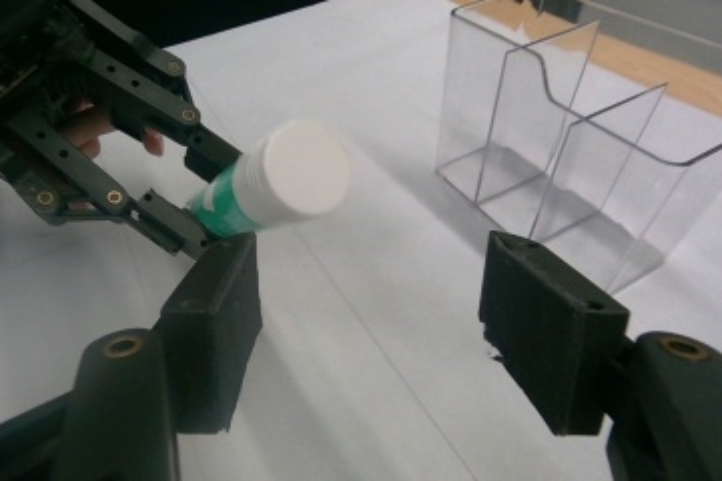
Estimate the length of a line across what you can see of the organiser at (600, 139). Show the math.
Actual size ≈ 13.0 cm
Edge pixels: (444, 95), (720, 187)
Size in the image = sqrt((720 - 444)^2 + (187 - 95)^2) = 291 px
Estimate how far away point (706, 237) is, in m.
0.231
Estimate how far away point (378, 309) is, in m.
0.219
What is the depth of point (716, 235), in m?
0.231
